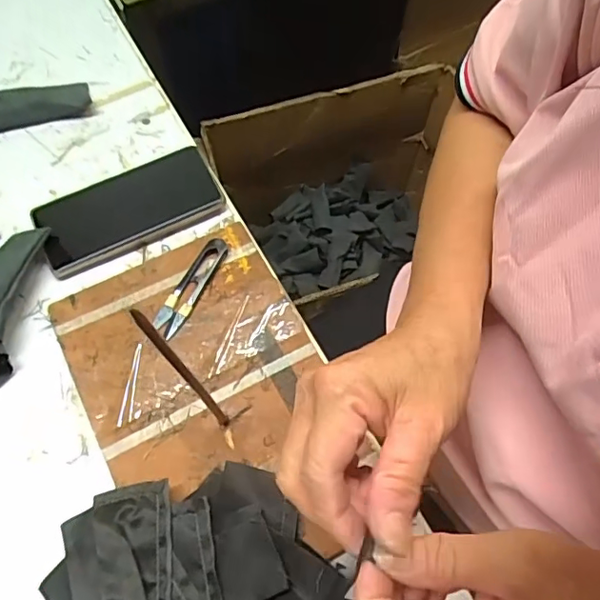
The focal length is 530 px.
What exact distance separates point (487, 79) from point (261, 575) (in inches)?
13.22

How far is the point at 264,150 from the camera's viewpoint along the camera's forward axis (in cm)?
95.6

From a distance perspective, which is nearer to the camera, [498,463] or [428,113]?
[498,463]

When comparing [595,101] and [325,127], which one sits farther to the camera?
[325,127]

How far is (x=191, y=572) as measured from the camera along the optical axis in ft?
1.11

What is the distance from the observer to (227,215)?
0.48 m

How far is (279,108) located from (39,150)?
439 millimetres

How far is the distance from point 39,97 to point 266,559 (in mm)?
460

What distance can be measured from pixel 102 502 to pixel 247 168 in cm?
73.4

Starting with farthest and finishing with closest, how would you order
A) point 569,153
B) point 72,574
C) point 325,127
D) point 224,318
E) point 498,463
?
point 325,127 > point 224,318 > point 72,574 > point 498,463 > point 569,153

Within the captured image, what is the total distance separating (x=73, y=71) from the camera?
0.54 meters

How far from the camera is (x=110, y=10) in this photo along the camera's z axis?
57.4 centimetres

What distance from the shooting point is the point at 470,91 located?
12.86 inches

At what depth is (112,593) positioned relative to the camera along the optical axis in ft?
1.09

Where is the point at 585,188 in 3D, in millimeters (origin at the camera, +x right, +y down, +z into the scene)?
(127, -50, 235)

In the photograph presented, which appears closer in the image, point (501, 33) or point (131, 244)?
point (501, 33)

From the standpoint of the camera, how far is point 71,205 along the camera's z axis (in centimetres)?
47.6

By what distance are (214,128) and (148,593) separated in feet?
2.30

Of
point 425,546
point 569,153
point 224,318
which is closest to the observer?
point 425,546

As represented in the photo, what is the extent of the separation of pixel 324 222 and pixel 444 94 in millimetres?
317

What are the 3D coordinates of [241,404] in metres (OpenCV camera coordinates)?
(-0.045, 0.079, 0.403)

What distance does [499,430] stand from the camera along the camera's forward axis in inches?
12.07

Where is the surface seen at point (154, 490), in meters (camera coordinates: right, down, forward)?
(-0.098, 0.129, 0.358)
